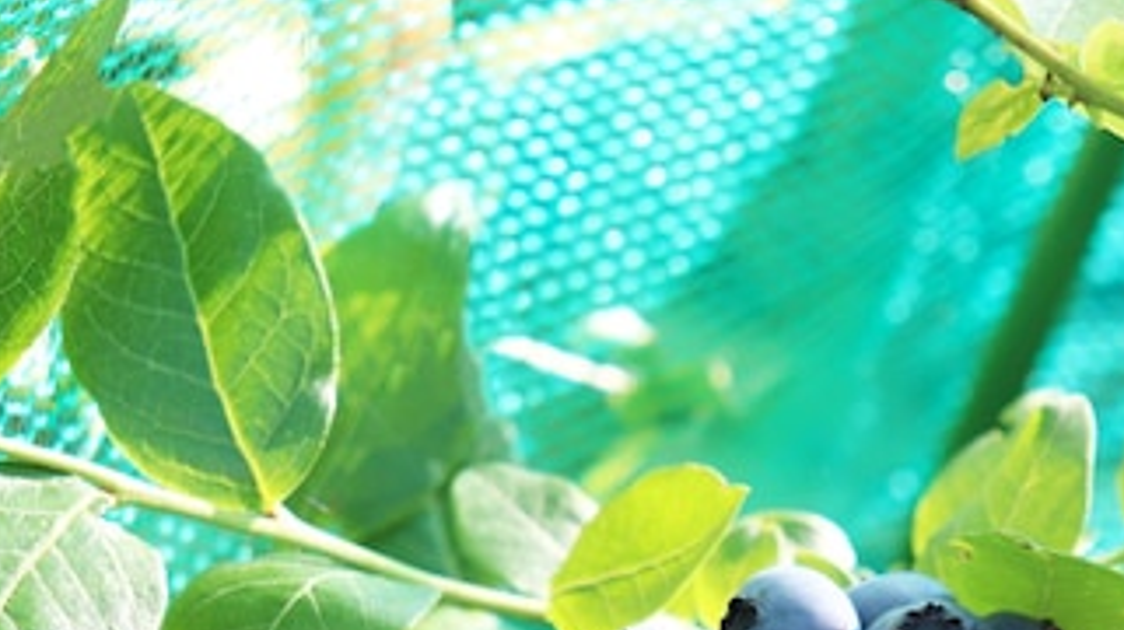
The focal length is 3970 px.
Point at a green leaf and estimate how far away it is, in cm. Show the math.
Location: (197, 306)
Opposite edges: (134, 89), (257, 509)
Span in pixels = √((257 − 134)² + (509 − 89)²) = 438 px
Actual span ≈ 4.7 cm
Distance from the camera = focal length × actual span / span in pixels = 3970 × 4.7 / 438 = 42.6 cm
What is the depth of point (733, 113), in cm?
60.2
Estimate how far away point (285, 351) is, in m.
0.433
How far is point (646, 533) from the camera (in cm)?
41.5
